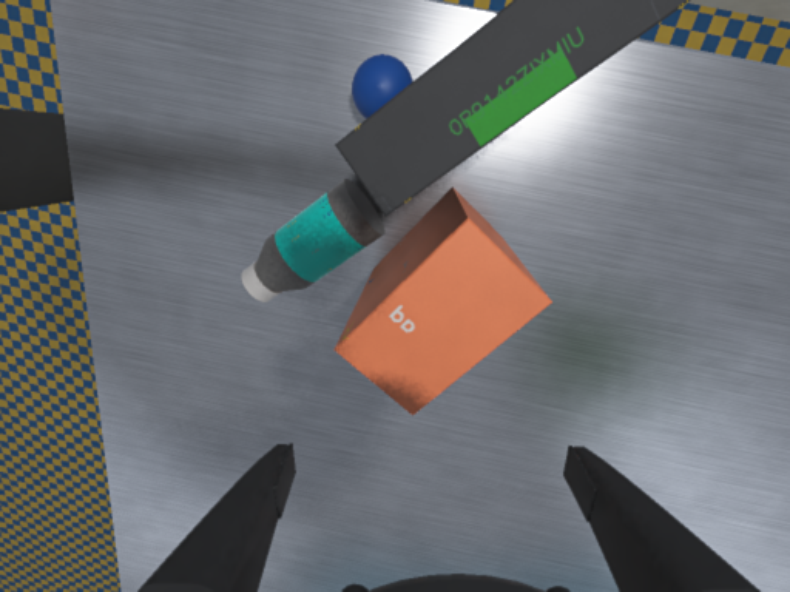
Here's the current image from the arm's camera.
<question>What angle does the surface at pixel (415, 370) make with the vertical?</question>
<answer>90°</answer>
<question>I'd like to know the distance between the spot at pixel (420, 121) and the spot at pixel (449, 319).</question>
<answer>8.3 cm</answer>
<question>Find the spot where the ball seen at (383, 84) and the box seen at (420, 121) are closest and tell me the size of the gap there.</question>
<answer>0.6 cm</answer>
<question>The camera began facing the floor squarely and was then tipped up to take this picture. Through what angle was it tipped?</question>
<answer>22°</answer>
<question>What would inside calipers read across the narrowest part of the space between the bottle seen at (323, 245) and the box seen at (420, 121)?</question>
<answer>3.2 cm</answer>
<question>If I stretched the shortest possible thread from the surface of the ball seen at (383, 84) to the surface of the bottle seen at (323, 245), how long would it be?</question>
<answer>4.0 cm</answer>
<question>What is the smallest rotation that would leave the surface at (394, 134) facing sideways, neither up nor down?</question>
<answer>90°</answer>
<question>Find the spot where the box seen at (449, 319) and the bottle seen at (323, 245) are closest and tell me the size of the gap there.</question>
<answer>1.3 cm</answer>
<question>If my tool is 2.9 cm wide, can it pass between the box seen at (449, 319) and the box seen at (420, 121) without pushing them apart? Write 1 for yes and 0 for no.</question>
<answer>0</answer>
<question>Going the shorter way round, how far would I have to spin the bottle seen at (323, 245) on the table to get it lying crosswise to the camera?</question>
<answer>35°</answer>
